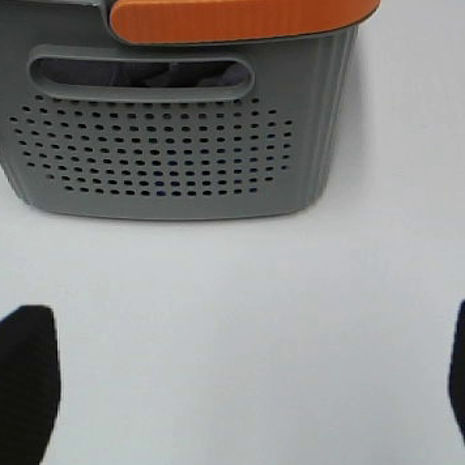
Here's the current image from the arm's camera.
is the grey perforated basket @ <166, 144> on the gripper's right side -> no
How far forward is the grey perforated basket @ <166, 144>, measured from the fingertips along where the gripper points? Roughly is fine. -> about 27cm
